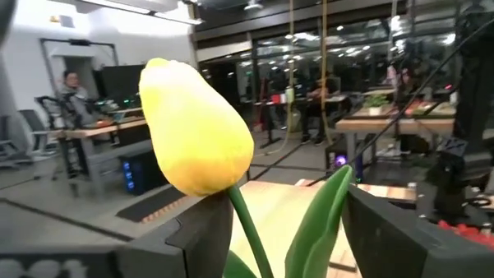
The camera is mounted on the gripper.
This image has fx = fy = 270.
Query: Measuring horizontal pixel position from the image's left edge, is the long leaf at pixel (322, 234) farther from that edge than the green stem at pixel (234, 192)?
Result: yes
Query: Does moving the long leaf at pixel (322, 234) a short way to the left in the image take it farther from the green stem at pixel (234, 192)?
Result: no
